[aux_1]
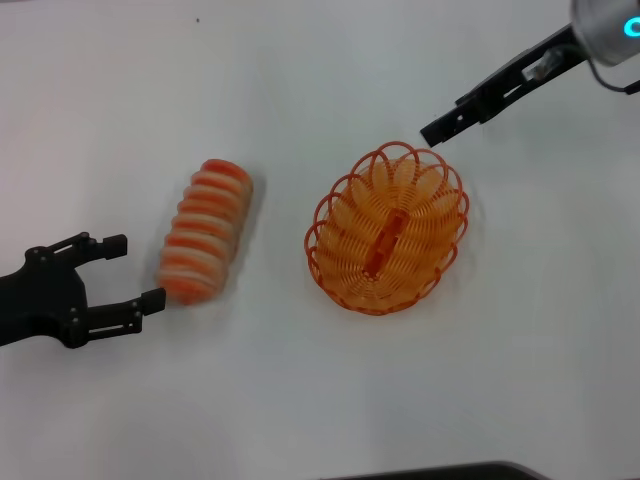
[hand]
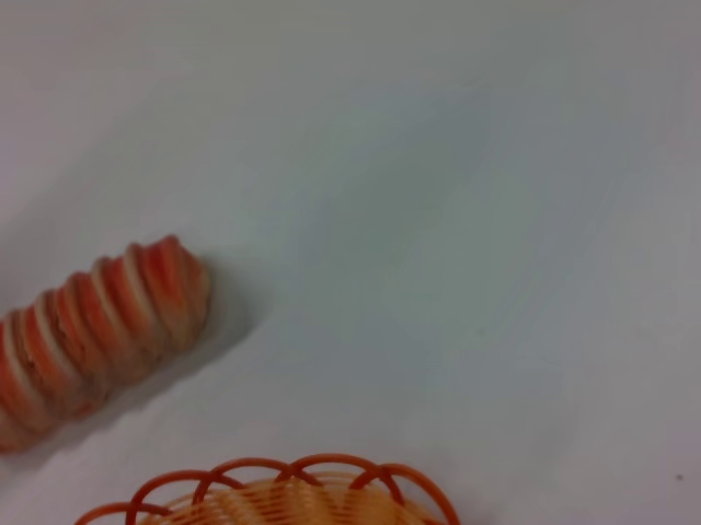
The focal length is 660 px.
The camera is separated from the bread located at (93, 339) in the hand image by 30.5 cm.
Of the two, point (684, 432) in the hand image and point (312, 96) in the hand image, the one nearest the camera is point (684, 432) in the hand image.
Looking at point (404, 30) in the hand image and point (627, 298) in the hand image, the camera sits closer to point (627, 298) in the hand image.
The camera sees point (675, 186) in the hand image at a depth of 30.6 cm.
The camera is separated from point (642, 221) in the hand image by 30.2 cm.
